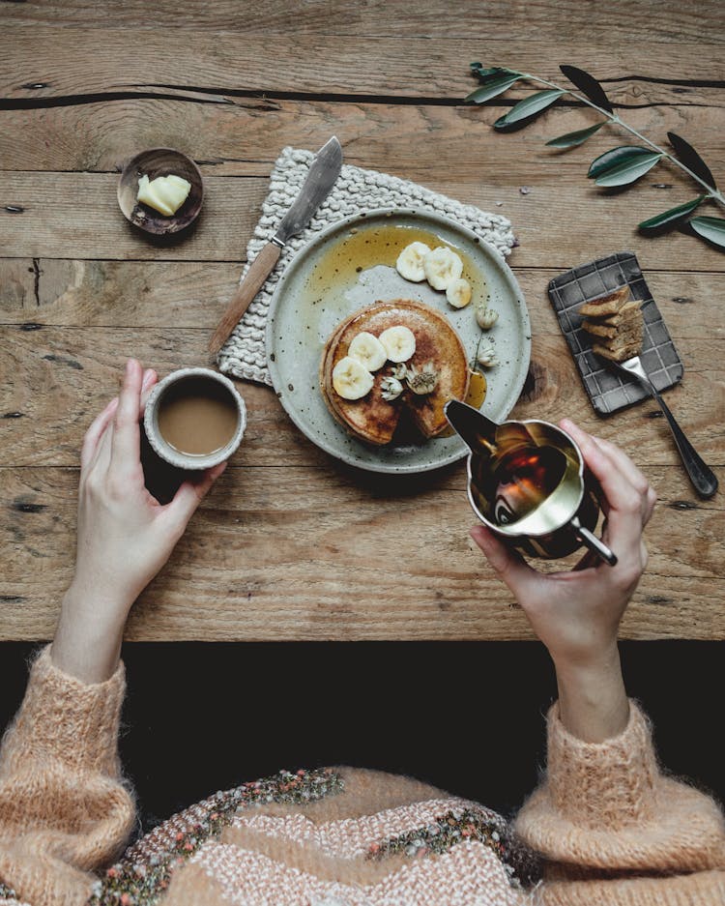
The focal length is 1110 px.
Setting the gold pouring pitcher against the knitted placemat, the bigger one is the knitted placemat.
To fit around the ceramic plate, the fingers should spread 23 centimetres.
The physical width of the gold pouring pitcher comes out to 9 centimetres.
The camera depth at the butter knife near [282, 235] is 97 centimetres.
The distance between the lens and the gold pouring pitcher is 86 centimetres.
From the lens, the knitted placemat is about 98 centimetres away.
The overall length of the butter knife near [282, 235] works out to 21 centimetres.
